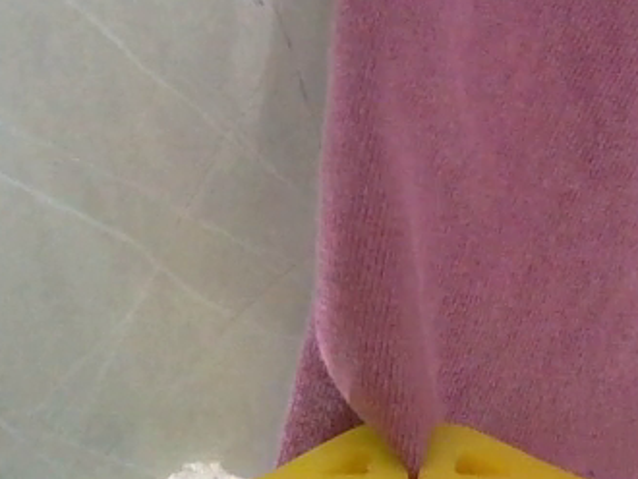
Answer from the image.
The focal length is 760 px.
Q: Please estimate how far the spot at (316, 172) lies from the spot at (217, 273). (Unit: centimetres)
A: Taking depth into account, the spot at (316, 172) and the spot at (217, 273) are 1.8 cm apart.
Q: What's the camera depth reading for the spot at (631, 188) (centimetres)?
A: The depth of the spot at (631, 188) is 10.1 cm.
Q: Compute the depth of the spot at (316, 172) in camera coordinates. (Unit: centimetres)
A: The camera sees the spot at (316, 172) at a depth of 9.9 cm.
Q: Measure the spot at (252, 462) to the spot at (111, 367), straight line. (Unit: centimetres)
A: Measured point to point, the spot at (252, 462) and the spot at (111, 367) are 2.4 cm apart.
